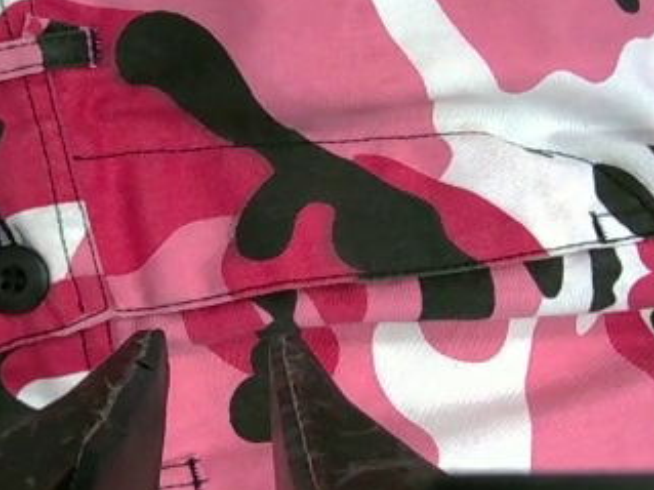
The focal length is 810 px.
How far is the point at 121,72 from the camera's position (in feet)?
0.71

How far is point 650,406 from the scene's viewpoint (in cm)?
27.4

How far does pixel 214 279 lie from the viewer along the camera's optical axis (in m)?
0.22

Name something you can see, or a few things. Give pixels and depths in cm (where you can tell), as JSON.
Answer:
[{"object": "trousers", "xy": [425, 72], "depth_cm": 24.5}, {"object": "button", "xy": [13, 277]}]

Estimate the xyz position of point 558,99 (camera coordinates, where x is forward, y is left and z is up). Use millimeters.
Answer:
(261, -73, 45)

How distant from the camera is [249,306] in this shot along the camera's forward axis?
8.69 inches

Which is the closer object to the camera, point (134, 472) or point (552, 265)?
point (134, 472)

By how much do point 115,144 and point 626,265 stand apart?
0.15 metres

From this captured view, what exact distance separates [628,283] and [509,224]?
0.122 ft

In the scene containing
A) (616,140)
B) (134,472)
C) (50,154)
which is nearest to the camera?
(134,472)

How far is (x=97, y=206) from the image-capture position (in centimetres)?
21.3

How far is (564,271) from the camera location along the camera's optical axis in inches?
9.32

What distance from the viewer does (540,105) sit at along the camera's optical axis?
0.26m

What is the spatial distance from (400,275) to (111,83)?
0.308ft

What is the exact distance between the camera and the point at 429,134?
0.801 ft

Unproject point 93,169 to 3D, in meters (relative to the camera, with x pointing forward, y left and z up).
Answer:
(0.213, 0.060, 0.020)

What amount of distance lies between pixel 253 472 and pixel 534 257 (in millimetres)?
99
